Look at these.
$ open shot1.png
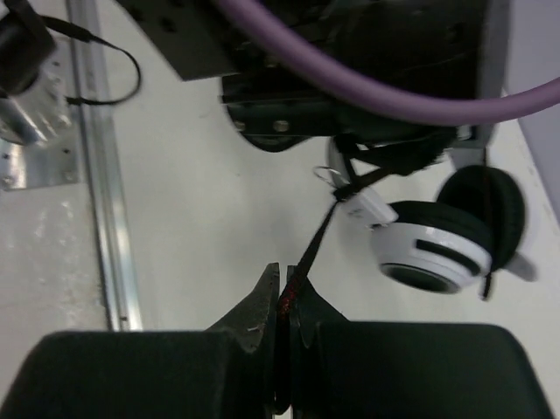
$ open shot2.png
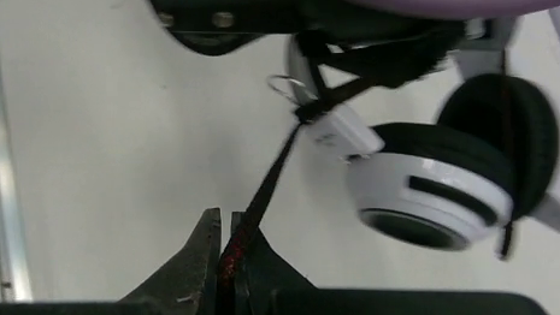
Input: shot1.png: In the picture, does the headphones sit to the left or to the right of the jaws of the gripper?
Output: Right
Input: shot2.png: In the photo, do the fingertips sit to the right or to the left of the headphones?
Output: Left
